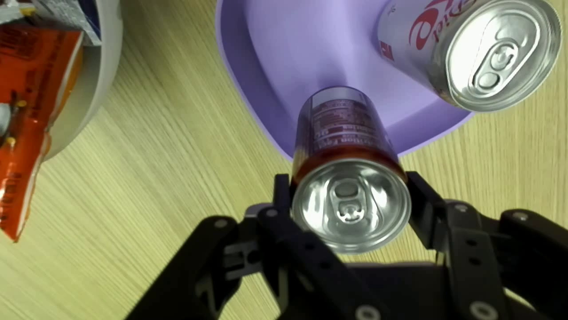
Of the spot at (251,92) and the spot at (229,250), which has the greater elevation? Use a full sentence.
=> Of the spot at (251,92) and the spot at (229,250), the spot at (229,250) is higher.
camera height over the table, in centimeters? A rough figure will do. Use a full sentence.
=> The lens's height over the table is 26 cm.
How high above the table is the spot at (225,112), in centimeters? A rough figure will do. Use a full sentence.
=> Measured up from the table, the spot at (225,112) is at 0 cm.
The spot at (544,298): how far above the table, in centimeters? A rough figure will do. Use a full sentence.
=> Relative to the table, the height of the spot at (544,298) is 19 cm.
